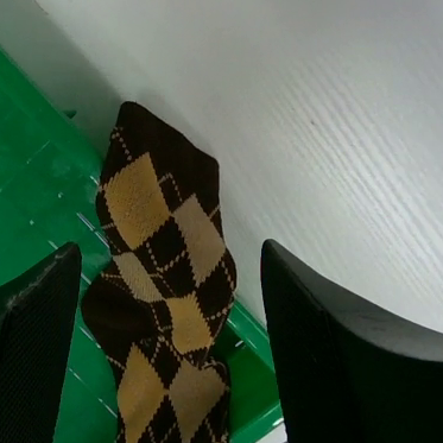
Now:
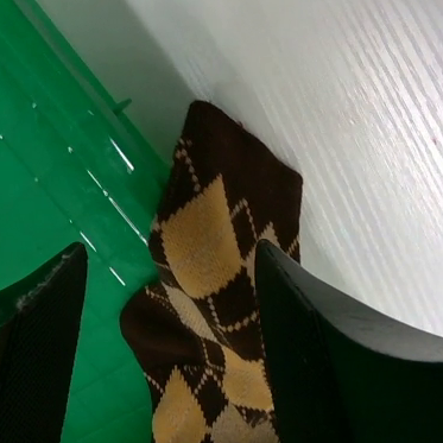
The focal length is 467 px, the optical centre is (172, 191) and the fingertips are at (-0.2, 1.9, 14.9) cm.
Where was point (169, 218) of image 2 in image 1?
[109, 180]
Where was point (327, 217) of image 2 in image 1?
[242, 194]
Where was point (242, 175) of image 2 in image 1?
[166, 154]
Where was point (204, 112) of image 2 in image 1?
[132, 108]
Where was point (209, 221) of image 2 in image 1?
[141, 182]
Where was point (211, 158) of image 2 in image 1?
[140, 140]
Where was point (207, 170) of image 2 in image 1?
[137, 147]
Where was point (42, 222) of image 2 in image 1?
[7, 228]
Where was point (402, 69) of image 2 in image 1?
[279, 72]
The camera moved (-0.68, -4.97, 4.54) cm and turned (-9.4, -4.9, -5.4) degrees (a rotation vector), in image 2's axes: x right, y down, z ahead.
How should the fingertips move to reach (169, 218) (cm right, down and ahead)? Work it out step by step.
In image 1: (109, 180)
Lens distortion: small
Without the rotation = (109, 180) rotated by (9.4, 4.9, 5.4) degrees = (154, 99)
Shift in y = 99 − 218 = -119 px
Pixels from centre = 99 − 191 = -92 px
Depth = (focal length × move down − pixels from centre × move ahead) ÷ shift = (467 × (-4.97) − (-92) × 4.54) ÷ (-119) = (-2320.99 − (-417.68)) ÷ (-119) = -1903.31 ÷ (-119) = 16.0 cm
Right of the camera = (x − centre x) × depth ÷ focal length = (169 − 172) × 16.0 ÷ 467 = -0.1 cm
Down from the camera = (y − centre y) × depth ÷ focal length = (218 − 191) × 16.0 ÷ 467 = 0.9 cm
From the fingertips = (right, down, depth) − fingertips = (-0.1, 0.9, 16.0) − (-0.2, 1.9, 14.9) = (0.1, -1.0, 1.1) cm
Would closing now pinch that exact spot? maybe
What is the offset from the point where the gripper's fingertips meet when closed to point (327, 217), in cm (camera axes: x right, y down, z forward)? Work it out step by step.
In image 1: (242, 194)
Lens distortion: small
Without the rotation = (242, 194) rotated by (9.4, 4.9, 5.4) degrees = (288, 125)
Shift in y = 125 − 217 = -92 px
Pixels from centre = 125 − 191 = -66 px
Depth = (focal length × move down − pixels from centre × move ahead) ÷ shift = (467 × (-4.97) − (-66) × 4.54) ÷ (-92) = (-2320.99 − (-299.64)) ÷ (-92) = -2021.35 ÷ (-92) = 22.0 cm
Right of the camera = (x − centre x) × depth ÷ focal length = (327 − 172) × 22.0 ÷ 467 = 7.3 cm
Down from the camera = (y − centre y) × depth ÷ focal length = (217 − 191) × 22.0 ÷ 467 = 1.2 cm
From the fingertips = (right, down, depth) − fingertips = (7.3, 1.2, 22.0) − (-0.2, 1.9, 14.9) = (7.5, -0.7, 7.1) cm
Would closing now pinch that exact spot? no
